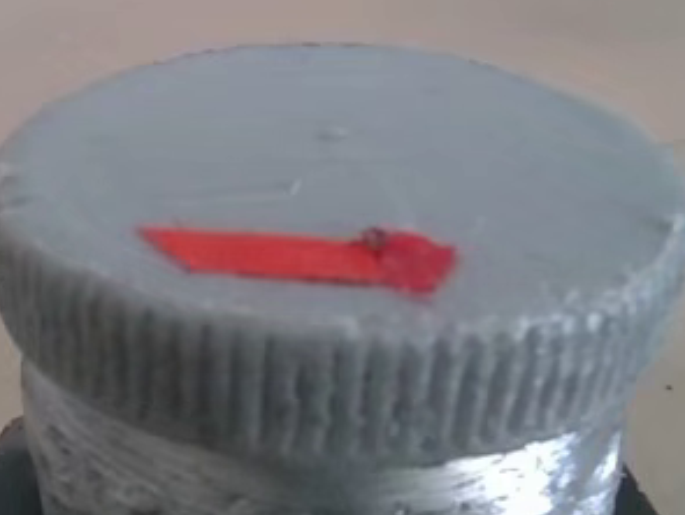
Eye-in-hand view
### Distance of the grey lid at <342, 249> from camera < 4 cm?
no

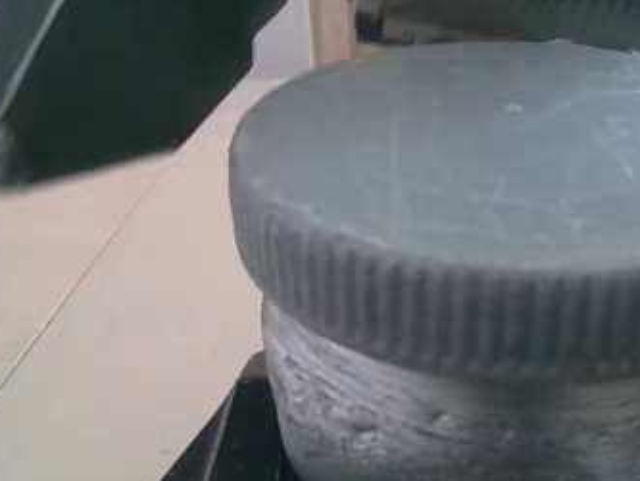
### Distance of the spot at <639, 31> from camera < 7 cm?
no

